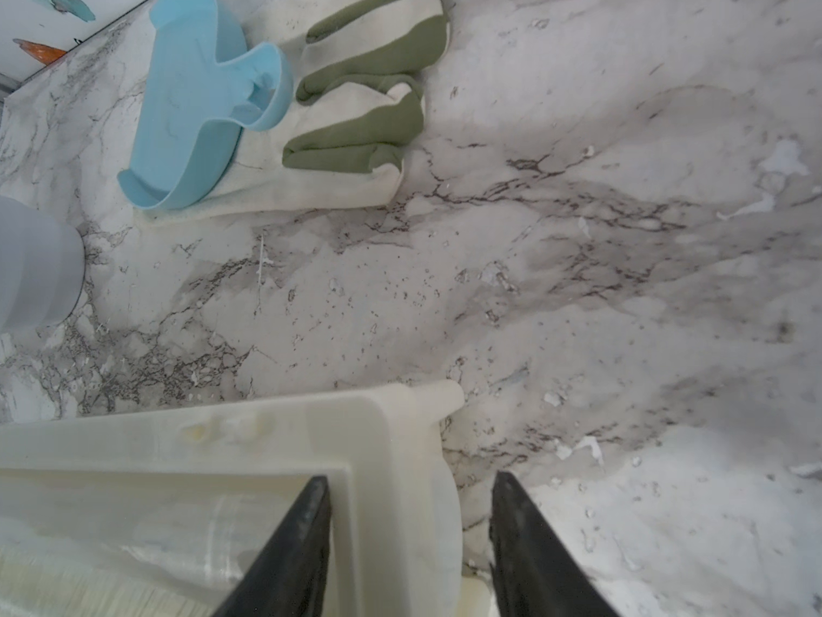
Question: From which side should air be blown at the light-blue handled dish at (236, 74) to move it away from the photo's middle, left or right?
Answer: right

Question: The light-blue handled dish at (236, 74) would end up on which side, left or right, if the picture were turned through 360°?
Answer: left

